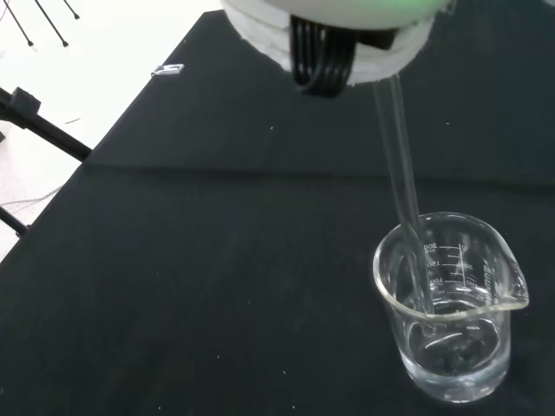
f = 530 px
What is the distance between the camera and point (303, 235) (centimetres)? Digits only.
43.9
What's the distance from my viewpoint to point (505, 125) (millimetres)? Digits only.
459
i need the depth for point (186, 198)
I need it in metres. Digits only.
0.517
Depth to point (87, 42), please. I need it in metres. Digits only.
2.800
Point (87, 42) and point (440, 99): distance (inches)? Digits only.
105.6
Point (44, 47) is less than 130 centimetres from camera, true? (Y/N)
N.
